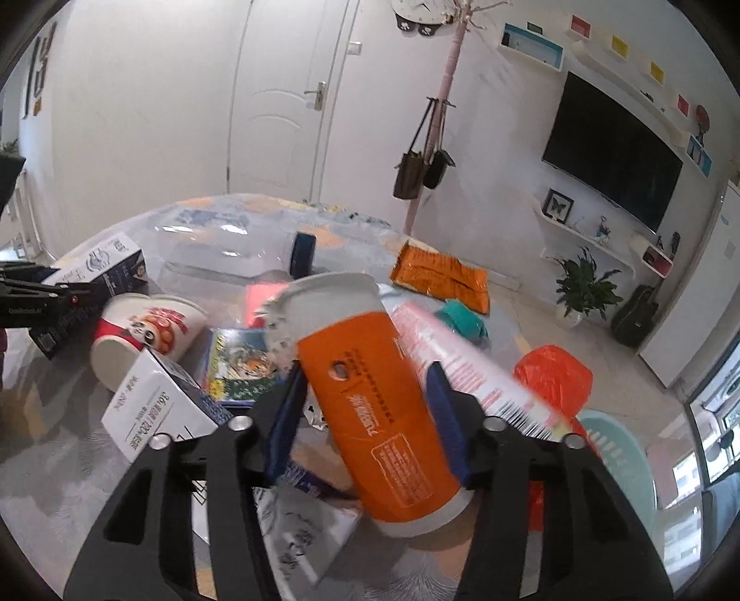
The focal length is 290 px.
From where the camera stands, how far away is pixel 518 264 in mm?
1702

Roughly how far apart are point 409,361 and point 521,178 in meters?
1.723

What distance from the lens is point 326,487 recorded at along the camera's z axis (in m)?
0.092

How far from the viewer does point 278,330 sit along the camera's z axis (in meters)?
0.115

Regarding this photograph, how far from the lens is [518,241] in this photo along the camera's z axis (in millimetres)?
1623

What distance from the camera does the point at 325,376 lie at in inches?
4.03

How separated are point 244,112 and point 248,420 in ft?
7.265

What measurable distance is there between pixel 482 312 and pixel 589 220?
70.22 inches

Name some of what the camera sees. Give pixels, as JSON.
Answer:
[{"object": "basket", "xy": [619, 456]}]

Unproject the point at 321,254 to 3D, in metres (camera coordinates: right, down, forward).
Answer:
(-0.050, -0.048, 0.289)

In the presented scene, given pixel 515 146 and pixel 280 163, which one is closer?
pixel 515 146

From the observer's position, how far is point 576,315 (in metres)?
1.467

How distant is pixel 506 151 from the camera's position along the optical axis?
1.339 m

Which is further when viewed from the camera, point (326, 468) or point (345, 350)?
point (326, 468)

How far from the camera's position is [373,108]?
1.401m

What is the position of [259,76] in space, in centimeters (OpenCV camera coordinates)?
(-75.3, -153.7, 138.9)

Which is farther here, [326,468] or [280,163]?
[280,163]

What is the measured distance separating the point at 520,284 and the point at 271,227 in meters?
1.863
